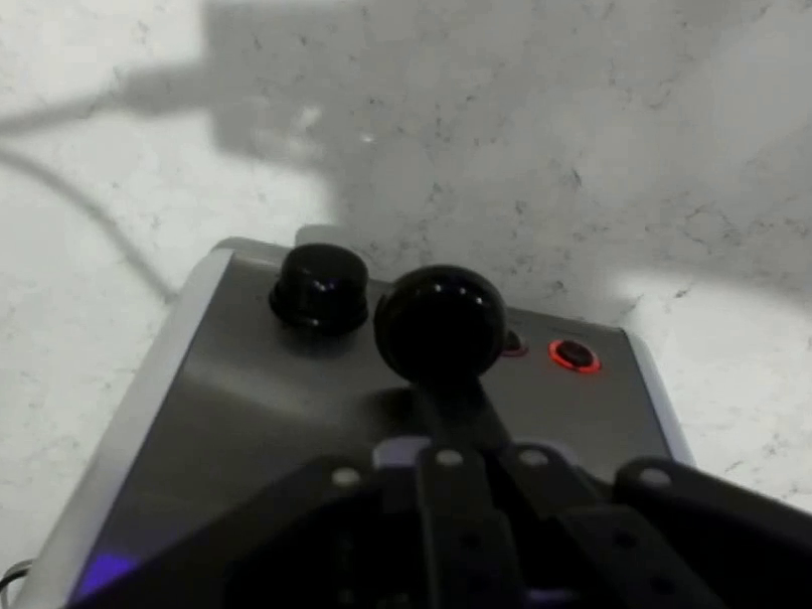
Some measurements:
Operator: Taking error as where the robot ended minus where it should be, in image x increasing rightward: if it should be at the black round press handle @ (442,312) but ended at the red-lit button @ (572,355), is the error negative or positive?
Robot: Positive
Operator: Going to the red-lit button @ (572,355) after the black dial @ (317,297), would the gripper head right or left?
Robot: Right
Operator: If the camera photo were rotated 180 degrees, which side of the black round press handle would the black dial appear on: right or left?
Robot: Right
